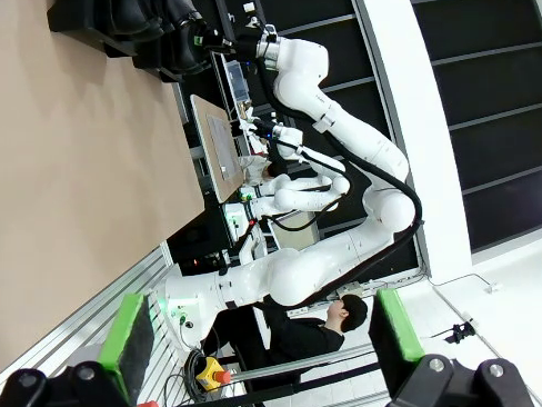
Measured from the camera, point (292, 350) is 243.8 cm away.
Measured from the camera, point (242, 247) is 245.6 cm away.
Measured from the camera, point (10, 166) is 38.2 cm away.
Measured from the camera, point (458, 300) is 444.1 cm away.
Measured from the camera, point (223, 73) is 498.2 cm away.
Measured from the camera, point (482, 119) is 487.0 cm away.
